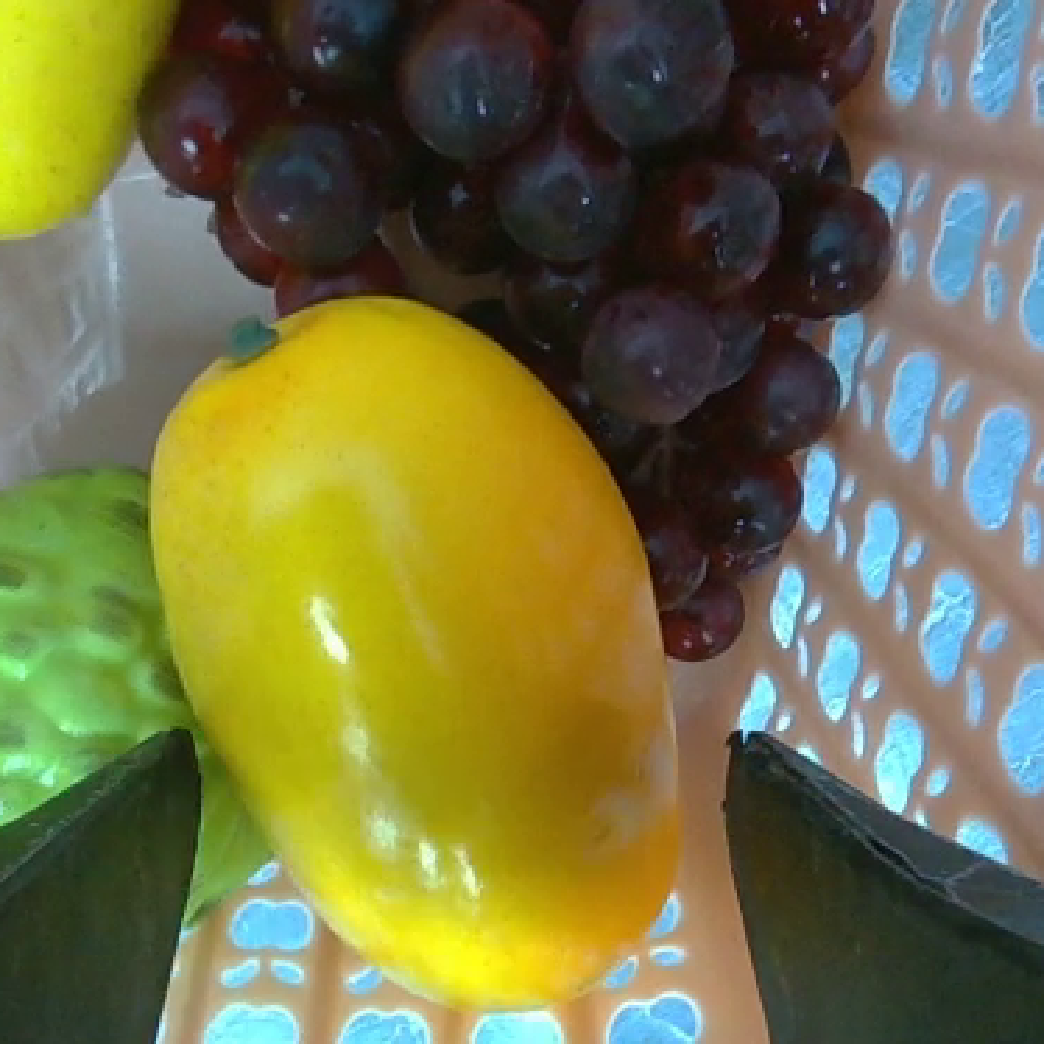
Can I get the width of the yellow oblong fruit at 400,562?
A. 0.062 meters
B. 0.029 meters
A

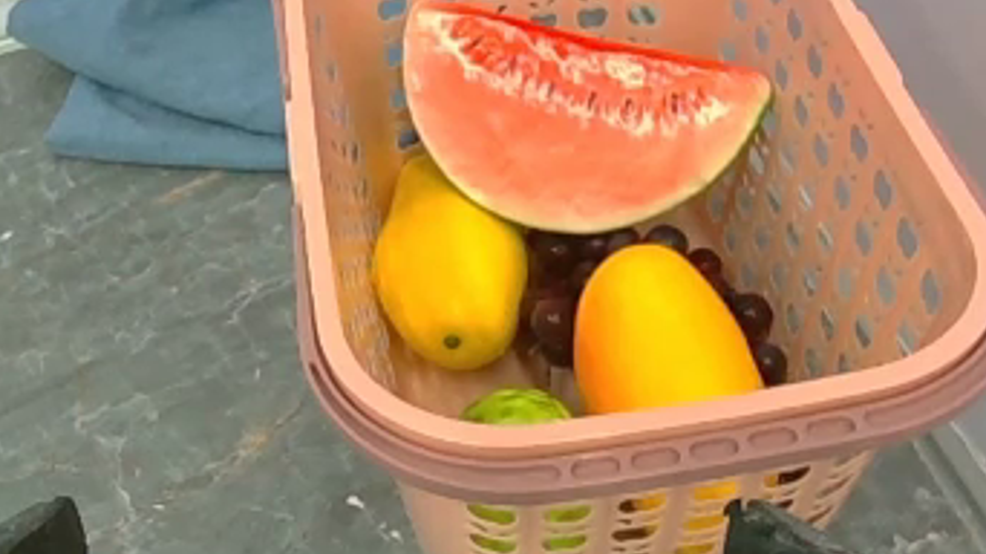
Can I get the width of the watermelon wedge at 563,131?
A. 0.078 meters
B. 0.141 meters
A

